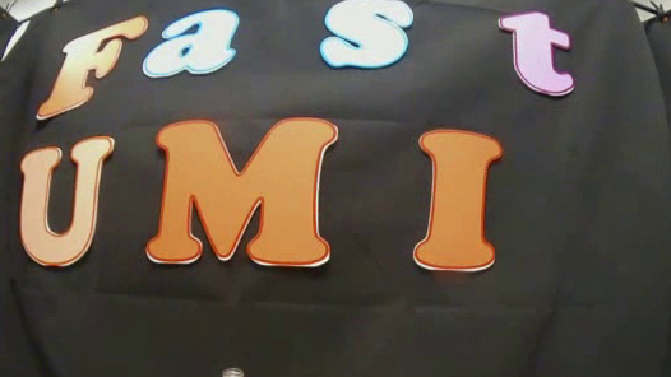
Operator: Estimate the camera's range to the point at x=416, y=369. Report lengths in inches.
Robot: 27.3
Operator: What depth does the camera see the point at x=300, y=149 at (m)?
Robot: 0.783
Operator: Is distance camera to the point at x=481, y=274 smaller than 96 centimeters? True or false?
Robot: True.
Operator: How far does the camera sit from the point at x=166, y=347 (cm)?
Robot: 71.1
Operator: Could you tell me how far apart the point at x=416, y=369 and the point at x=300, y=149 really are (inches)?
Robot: 20.9
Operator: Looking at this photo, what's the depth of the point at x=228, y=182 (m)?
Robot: 0.773
